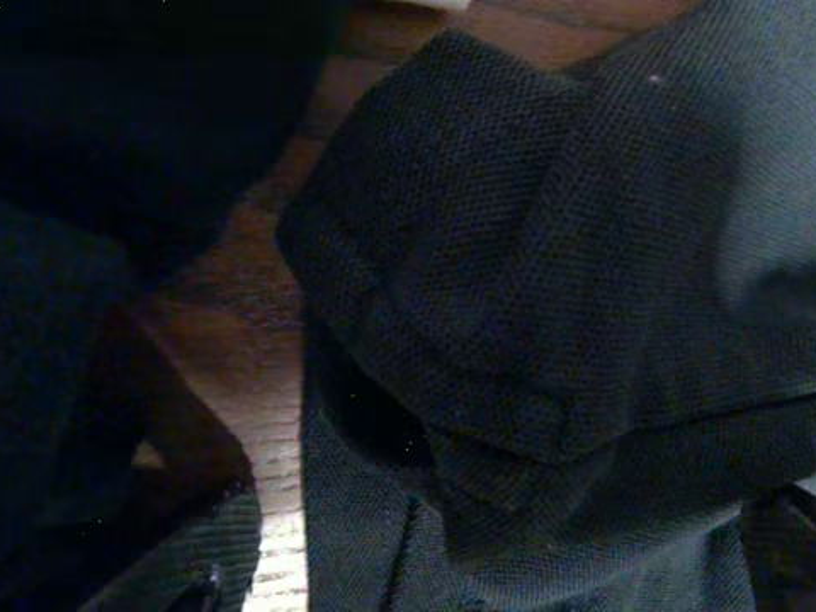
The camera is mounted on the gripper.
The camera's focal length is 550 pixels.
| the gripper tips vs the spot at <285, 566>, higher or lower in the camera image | higher |
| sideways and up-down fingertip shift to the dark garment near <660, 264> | 22 mm right, then 47 mm up |
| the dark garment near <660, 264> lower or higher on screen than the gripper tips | higher |
